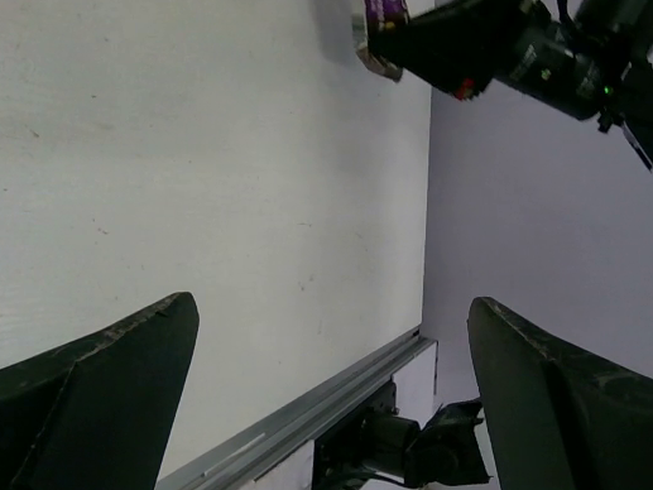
Q: How far back from the lens is point (x=522, y=82)? [centimetres] Number only.
A: 40.1
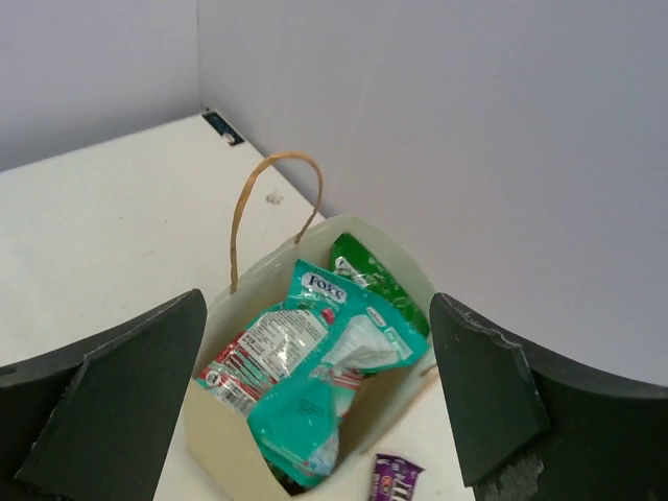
Q: How far back from the lens is point (x=361, y=65)? [centimetres] Number only.
A: 54.4
